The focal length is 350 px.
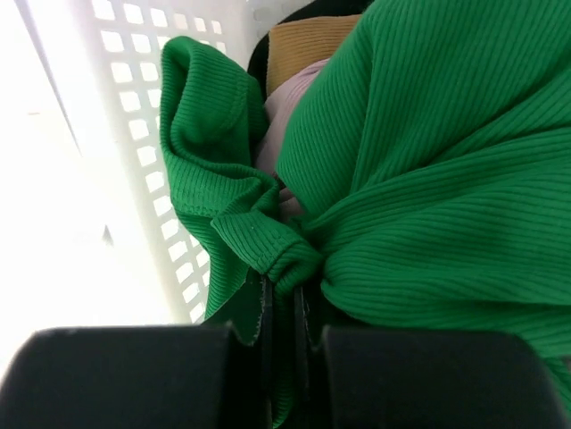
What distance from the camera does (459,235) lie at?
10.0cm

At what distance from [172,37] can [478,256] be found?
0.195m

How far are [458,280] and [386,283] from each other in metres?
0.019

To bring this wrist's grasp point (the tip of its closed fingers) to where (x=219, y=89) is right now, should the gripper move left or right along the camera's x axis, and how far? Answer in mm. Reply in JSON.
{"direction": "left", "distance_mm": 26}

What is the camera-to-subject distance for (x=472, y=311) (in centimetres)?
9.3

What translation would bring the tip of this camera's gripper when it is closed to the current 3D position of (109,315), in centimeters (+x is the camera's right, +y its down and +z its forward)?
(-14.6, 6.1, 13.6)

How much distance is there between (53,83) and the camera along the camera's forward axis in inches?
8.21

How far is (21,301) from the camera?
0.298 meters

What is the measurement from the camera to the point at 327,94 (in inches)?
5.05

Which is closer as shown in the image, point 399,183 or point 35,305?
point 399,183

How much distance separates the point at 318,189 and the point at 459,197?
0.051 metres

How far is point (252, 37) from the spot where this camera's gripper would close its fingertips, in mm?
130

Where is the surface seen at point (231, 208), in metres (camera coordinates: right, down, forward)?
(-0.021, -0.004, 0.127)

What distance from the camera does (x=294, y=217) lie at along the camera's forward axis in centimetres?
14.0

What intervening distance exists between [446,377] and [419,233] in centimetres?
7.6

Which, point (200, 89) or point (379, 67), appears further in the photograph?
point (200, 89)

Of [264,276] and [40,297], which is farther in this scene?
[40,297]

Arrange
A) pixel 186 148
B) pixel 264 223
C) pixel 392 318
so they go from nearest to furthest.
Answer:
pixel 392 318 < pixel 264 223 < pixel 186 148

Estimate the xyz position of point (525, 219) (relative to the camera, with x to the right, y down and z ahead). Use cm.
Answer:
(6.3, 0.0, 9.2)

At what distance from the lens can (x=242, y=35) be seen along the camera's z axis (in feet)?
0.642

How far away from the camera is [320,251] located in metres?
0.126

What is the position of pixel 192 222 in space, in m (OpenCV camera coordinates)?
(-0.038, 0.002, 0.137)

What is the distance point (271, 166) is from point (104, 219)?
14.2cm

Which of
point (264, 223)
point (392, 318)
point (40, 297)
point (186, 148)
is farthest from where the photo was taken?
point (40, 297)

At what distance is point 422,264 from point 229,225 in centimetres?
6.3

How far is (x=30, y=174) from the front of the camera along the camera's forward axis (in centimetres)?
25.1

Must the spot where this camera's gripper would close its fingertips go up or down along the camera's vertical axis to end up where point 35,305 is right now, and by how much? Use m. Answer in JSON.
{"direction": "down", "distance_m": 0.055}
